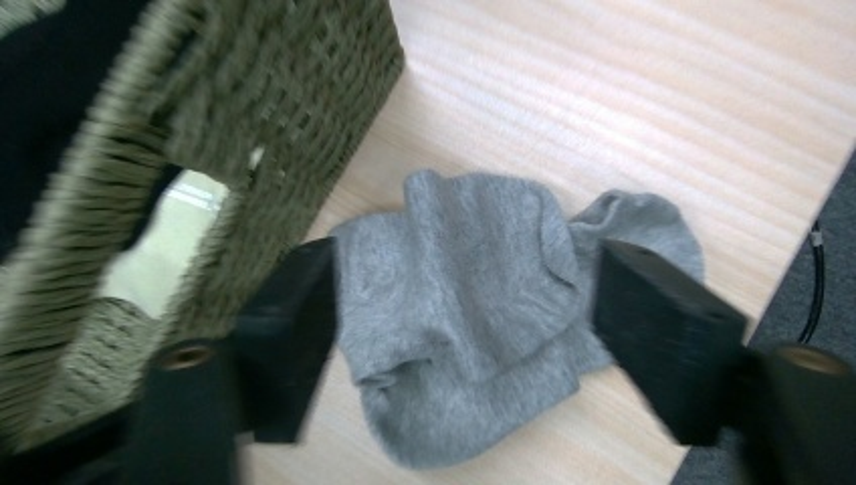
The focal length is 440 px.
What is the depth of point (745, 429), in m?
0.063
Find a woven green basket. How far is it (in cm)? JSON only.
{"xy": [251, 112], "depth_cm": 12.4}
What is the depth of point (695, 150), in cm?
18.8
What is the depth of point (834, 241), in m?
0.754
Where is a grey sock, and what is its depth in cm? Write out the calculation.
Location: (475, 304)
Edge pixels: (351, 374), (632, 195)
Size in the image = √((632 - 351)² + (374 - 195)²) = 333 px
True size ≈ 13.9 cm
Distance = focal length · true size / size in the image = 440 · 13.9 / 333 = 18.4 cm
